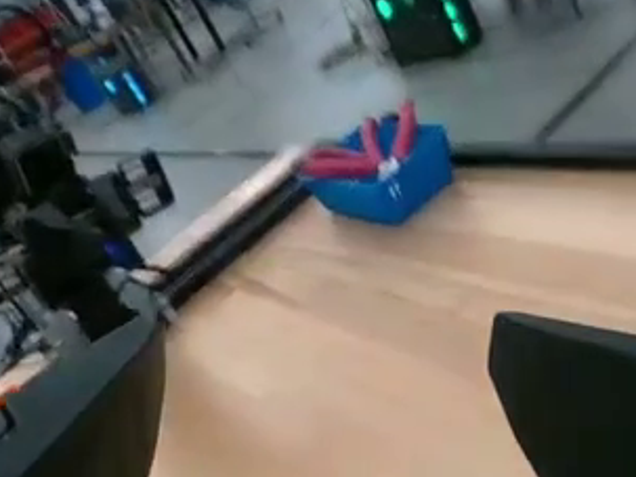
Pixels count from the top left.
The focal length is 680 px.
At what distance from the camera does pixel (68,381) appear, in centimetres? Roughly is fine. 8 centimetres
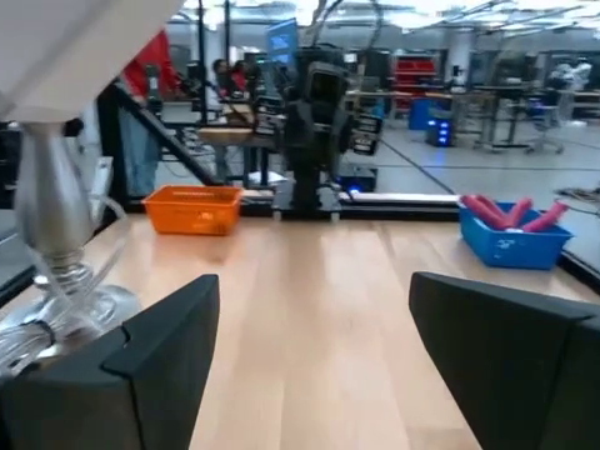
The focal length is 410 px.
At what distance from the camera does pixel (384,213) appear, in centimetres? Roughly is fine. 77 centimetres
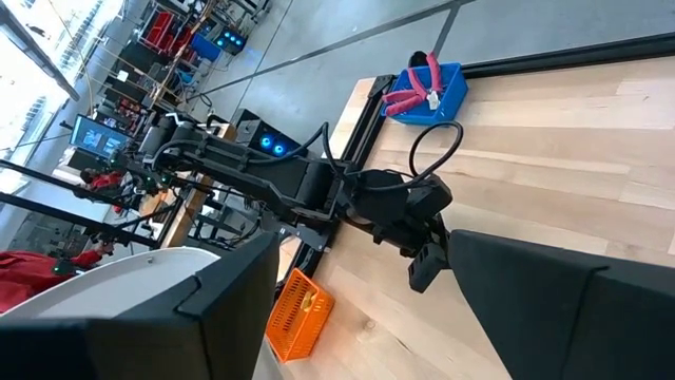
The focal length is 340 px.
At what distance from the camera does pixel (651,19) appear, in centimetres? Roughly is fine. 125 centimetres
